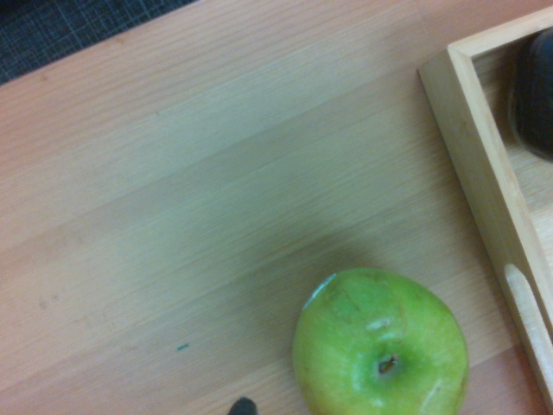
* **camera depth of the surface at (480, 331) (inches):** 10.3
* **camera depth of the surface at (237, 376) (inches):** 9.9
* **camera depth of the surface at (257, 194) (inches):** 10.0
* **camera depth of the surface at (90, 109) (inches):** 9.7
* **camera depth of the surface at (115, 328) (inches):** 9.8
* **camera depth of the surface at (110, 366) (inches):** 9.8
